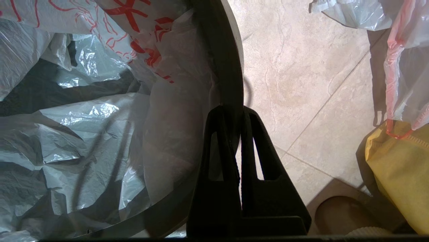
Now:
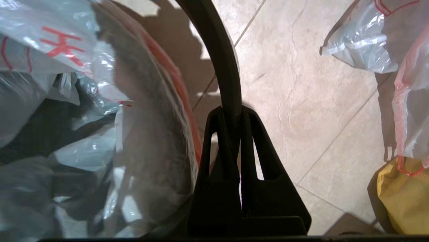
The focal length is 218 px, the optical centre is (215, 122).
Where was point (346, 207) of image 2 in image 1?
[335, 172]
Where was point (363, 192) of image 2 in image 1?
[351, 157]
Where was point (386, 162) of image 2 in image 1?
[375, 126]
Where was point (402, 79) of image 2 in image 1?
[395, 37]
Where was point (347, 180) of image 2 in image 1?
[336, 146]
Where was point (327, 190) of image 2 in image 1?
[316, 156]
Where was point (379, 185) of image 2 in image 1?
[368, 149]
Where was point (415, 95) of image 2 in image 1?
[408, 54]
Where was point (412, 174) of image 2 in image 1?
[400, 137]
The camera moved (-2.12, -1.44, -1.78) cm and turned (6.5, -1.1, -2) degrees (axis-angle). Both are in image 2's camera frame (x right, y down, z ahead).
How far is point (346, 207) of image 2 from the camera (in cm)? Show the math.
Match in image 1: (335, 172)
Lens distortion: small
Without the rotation = (335, 172) rotated by (-6.5, 1.1, 2) degrees = (342, 204)
Shift in x = 342 - 346 = -4 px, too small to triangulate
Estimated depth ≈ 55.9 cm
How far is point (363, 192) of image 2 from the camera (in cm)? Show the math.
Match in image 1: (351, 157)
Lens distortion: small
Without the rotation = (351, 157) rotated by (-6.5, 1.1, 2) degrees = (359, 189)
Shift in x = 359 - 363 = -4 px, too small to triangulate
Estimated depth ≈ 54.9 cm
